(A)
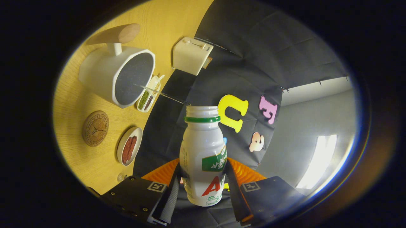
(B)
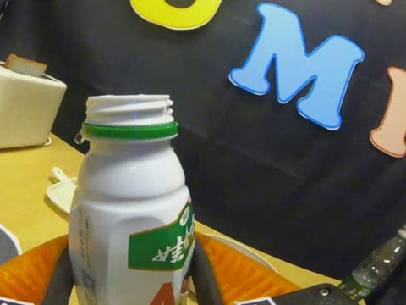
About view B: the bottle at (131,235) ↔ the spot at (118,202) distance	1.6 centimeters
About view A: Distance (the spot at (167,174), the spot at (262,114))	111.9 centimeters
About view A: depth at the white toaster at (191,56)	37.3 centimeters
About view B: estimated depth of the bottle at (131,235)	9.6 centimeters
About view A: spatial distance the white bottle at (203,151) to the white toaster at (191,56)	44.8 centimeters
